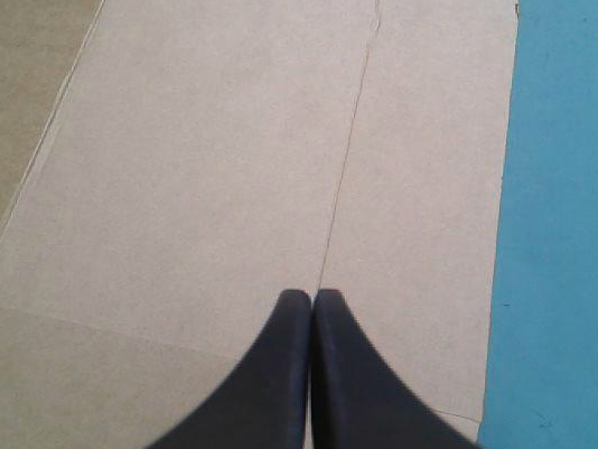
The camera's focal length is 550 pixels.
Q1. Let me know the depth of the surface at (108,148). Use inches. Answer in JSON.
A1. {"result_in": 13.8}

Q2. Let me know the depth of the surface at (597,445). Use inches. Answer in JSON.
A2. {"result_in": 11.9}

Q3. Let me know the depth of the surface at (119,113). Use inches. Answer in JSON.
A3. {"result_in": 14.1}

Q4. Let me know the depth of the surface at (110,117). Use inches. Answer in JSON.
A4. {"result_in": 14.1}

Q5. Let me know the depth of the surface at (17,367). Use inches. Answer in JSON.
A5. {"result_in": 12.3}

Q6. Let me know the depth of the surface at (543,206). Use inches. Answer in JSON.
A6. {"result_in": 13.5}

